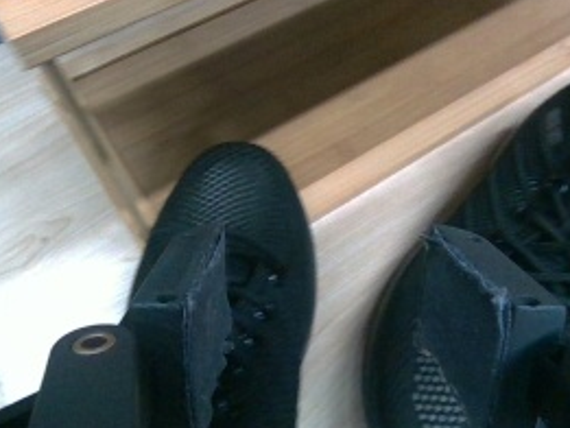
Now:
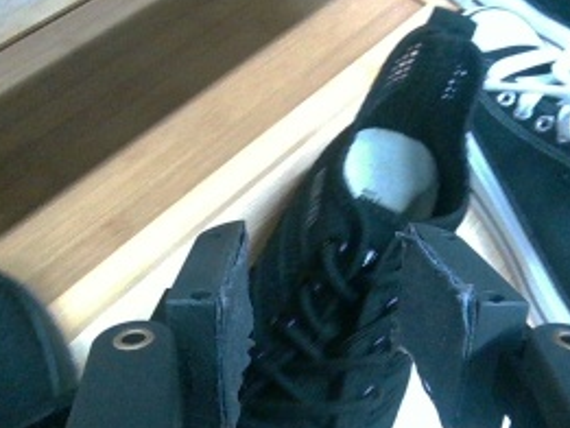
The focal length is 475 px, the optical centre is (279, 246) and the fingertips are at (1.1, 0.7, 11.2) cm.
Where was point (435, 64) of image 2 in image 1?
out of view
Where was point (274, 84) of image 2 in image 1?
[479, 54]
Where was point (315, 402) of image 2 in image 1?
[554, 273]
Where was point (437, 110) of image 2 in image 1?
out of view
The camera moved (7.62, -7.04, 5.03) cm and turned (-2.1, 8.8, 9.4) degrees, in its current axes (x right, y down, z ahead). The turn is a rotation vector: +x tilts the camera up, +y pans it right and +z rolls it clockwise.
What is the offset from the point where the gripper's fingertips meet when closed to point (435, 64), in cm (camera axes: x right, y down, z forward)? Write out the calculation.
In image 1: out of view, so can't triangulate
Depth ≈ 20.4 cm
Right of the camera = (x - centre x) · depth / focal length = (435 - 279) · 20.4 / 475 = 6.7 cm
Down from the camera = (y - centre y) · depth / focal length = (64 - 246) · 20.4 / 475 = -7.8 cm
From the fingertips = (right, down, depth) - fingertips = (6.7, -7.8, 20.4) - (1.1, 0.7, 11.2) = (5.6, -8.5, 9.2) cm
Would closing now pinch that exact spot? no
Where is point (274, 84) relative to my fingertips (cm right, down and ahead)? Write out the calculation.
In image 1: (479, 54)
Lens distortion: small
Without the rotation = (479, 54) rotated by (2.1, -8.8, -9.4) degrees = (367, 19)
Disparity in x = 367 - 274 = 93 px
Pixels from centre = 367 - 279 = 88 px
Depth = (focal length · move right - pixels from centre · move ahead) / disparity = (475 · 7.62 - 88 · 5.03) / 93 = (3619.5 - 442.64) / 93 = 3176.86 / 93 = 34.2 cm
Right of the camera = (x - centre x) · depth / focal length = (274 - 279) · 34.2 / 475 = -0.4 cm
Down from the camera = (y - centre y) · depth / focal length = (84 - 246) · 34.2 / 475 = -11.7 cm
From the fingertips = (right, down, depth) - fingertips = (-0.4, -11.7, 34.2) - (1.1, 0.7, 11.2) = (-1.5, -12.4, 23.0) cm
Would closing now pinch that exact spot? no
